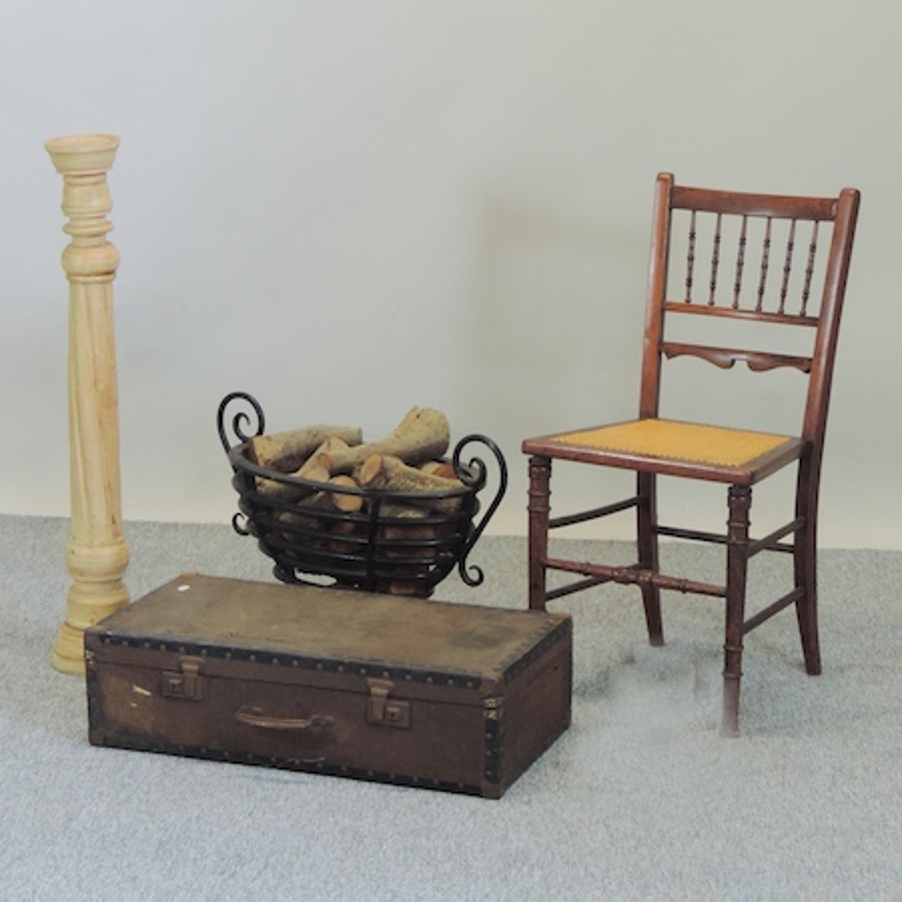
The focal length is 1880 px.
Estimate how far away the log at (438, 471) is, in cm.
363.5
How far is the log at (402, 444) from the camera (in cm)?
364.1
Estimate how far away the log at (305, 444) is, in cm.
363.7
